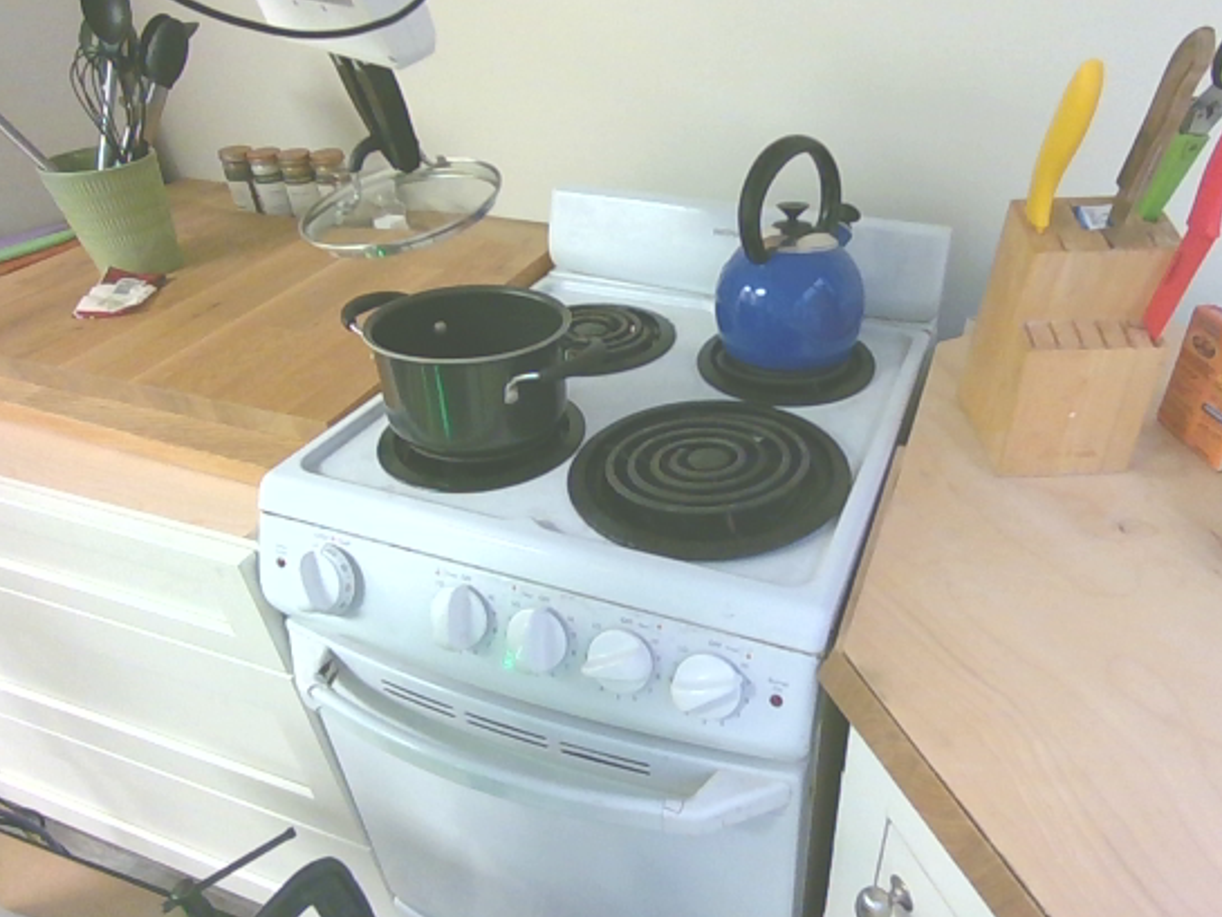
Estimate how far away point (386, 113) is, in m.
0.666
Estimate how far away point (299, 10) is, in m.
0.632
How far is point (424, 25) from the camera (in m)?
0.579
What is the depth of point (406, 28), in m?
0.571
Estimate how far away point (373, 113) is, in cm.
66.9
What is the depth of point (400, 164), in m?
0.697
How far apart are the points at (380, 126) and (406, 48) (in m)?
0.115
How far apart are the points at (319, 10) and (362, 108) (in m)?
0.081
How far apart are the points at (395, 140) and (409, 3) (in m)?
0.134
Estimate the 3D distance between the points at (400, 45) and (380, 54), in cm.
2.1
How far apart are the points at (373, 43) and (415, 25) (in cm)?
3.2
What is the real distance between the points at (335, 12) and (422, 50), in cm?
7.0
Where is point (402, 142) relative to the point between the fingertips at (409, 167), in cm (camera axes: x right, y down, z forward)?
0.3, -1.1, -2.4
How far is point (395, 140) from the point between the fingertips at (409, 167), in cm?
3.1
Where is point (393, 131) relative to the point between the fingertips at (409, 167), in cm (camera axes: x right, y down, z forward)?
-0.1, -1.6, -3.4
